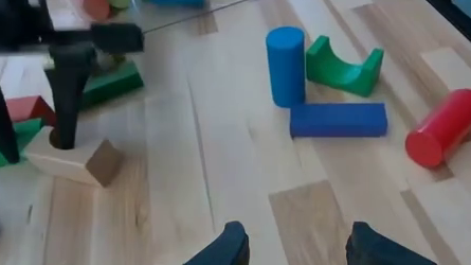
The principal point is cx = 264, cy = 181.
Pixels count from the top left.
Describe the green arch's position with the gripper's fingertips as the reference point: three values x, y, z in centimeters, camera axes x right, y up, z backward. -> 6.6, 10.9, -18.8
